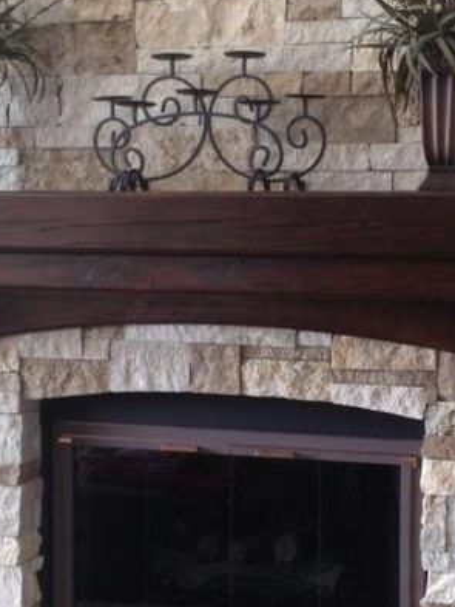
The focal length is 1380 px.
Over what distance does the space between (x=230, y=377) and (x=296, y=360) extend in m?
0.14

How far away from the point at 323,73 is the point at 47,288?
0.67 meters

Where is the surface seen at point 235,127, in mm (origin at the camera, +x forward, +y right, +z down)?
(2729, 16, -346)

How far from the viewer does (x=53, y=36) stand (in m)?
2.83

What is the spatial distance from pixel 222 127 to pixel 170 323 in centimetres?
40

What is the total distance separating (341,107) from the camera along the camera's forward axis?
2649 millimetres

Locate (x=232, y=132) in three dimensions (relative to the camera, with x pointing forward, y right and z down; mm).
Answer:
(2731, 10, -337)

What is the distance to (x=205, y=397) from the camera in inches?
112

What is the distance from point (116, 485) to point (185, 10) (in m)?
1.01

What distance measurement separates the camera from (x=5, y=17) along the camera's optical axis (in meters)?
2.74

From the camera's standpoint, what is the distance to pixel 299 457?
2798 millimetres

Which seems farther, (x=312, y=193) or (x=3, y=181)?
(x=3, y=181)

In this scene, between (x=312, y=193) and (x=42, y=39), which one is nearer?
(x=312, y=193)

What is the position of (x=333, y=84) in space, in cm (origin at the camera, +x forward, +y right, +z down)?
(265, 20, -42)

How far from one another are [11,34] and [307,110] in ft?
1.96

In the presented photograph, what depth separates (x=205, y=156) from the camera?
2.74 m

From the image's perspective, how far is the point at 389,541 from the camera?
2.79 meters

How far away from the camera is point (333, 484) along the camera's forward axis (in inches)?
111

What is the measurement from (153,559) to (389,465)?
1.88ft

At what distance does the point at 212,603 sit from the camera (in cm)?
292
